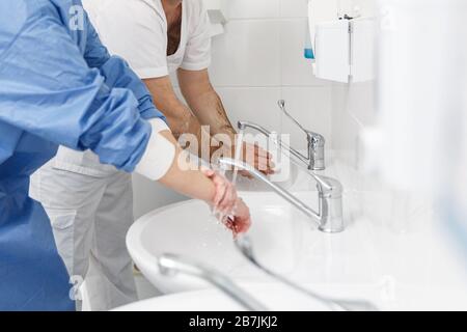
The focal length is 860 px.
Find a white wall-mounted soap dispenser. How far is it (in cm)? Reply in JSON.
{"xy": [345, 50], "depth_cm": 263.3}
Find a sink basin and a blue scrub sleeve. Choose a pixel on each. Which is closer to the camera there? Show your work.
Sink basin: pixel (226, 303), depth ~ 197.3 cm
Blue scrub sleeve: pixel (118, 74), depth ~ 251.2 cm
Compare the depths: 197.3 < 251.2
Answer: sink basin
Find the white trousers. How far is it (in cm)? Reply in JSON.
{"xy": [91, 230], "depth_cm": 312.1}
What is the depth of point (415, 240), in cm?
206.6
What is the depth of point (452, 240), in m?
1.886
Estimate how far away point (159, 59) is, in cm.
288.3
